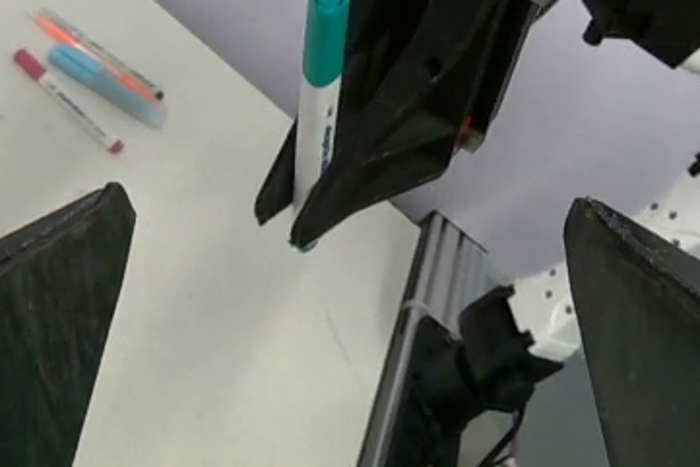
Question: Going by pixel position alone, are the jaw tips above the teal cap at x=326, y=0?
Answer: No.

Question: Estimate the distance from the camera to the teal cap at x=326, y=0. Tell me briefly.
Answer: 21.9 centimetres, roughly.

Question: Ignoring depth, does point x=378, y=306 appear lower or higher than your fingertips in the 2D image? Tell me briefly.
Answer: In the 2D image, point x=378, y=306 appears lower than the fingertips.

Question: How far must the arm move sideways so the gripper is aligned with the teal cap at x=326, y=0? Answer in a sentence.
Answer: It comes to 1.0 centimetres to the left.

